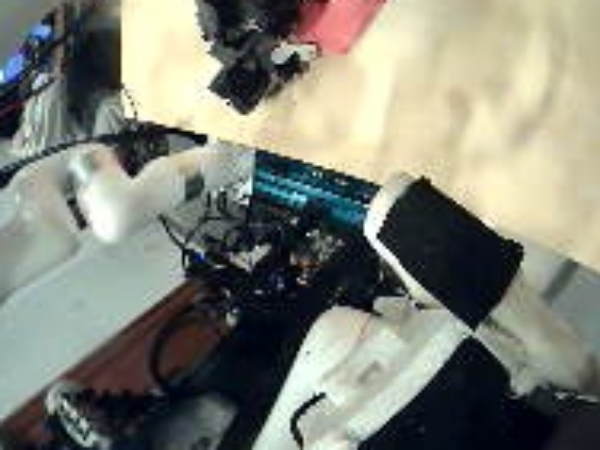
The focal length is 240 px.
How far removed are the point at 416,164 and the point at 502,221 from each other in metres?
0.150

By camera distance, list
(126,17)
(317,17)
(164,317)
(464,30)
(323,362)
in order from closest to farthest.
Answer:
(323,362) < (464,30) < (317,17) < (126,17) < (164,317)

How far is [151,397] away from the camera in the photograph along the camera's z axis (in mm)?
446

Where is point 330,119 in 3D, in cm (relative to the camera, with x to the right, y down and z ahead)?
(4.6, -15.4, 33.2)

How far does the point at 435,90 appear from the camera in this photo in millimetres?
249

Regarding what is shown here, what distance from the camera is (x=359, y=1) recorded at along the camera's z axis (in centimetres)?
22.0

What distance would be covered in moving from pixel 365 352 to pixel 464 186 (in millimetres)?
256

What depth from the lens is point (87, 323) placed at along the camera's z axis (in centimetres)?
115.9

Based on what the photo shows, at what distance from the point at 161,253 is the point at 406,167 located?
200.6 cm

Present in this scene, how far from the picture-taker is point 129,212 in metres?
0.297

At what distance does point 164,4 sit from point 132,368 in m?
1.686

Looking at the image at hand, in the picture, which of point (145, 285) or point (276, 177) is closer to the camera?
point (276, 177)

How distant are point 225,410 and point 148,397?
0.189m

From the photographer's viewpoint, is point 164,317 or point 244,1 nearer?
point 244,1

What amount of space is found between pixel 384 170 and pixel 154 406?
0.691 metres

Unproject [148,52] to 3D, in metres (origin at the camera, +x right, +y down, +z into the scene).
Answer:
(-0.375, -0.422, 0.437)

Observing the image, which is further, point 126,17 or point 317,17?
point 126,17

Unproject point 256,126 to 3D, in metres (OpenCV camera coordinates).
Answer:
(-0.075, -0.174, 0.398)

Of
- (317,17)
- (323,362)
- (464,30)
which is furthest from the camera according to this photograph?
(317,17)

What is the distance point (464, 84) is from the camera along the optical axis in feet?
0.748

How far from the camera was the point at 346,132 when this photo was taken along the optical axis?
0.331 meters

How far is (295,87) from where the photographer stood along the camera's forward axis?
33.3 centimetres

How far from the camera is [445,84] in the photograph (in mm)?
240
